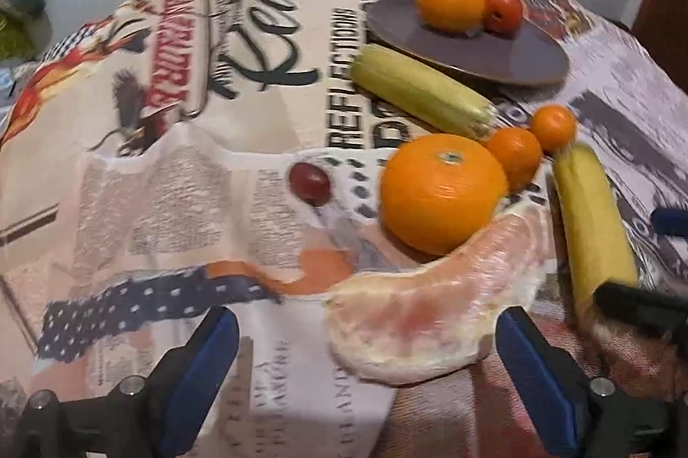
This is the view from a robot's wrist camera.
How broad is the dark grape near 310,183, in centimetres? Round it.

3

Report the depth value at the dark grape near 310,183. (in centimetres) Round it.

19

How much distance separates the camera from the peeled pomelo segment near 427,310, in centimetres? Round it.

13

